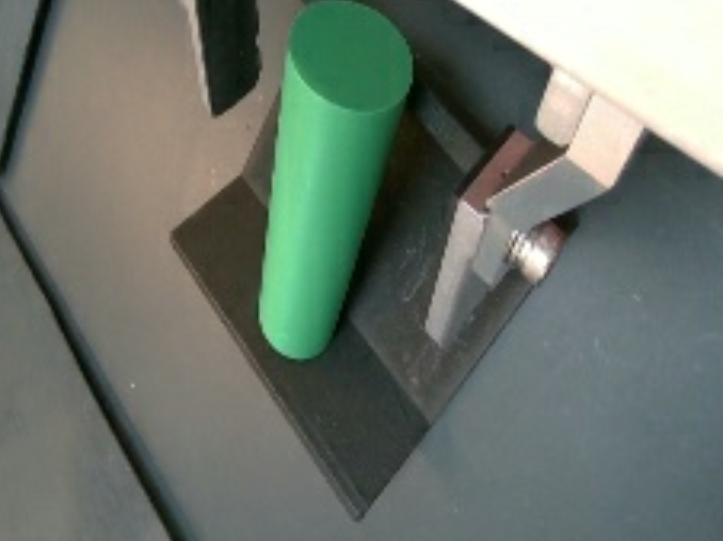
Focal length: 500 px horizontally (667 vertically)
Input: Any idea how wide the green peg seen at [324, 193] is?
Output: About 3.0 cm, judging by the image.
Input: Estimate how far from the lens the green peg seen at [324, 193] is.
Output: Close to 13.6 cm.
